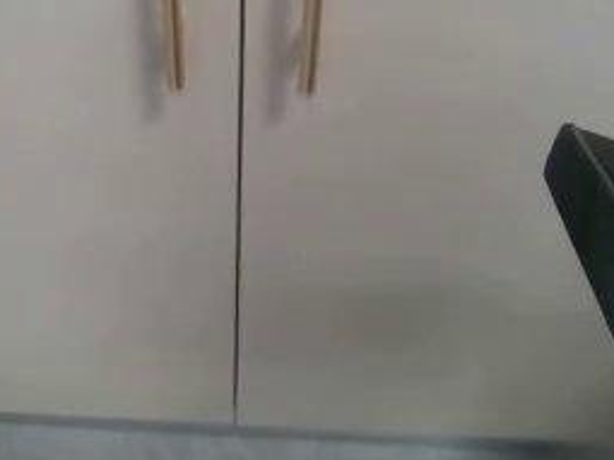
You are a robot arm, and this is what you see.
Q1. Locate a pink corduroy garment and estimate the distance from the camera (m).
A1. Not in frame

Q2. i need the depth for the spot at x=492, y=150
Use m.
A2. ~0.530 m

Q3. How far from the camera would you say the cabinet doors @ x=225, y=109 is? Use m.
A3. ~0.489 m

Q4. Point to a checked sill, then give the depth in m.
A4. No checked sill in view

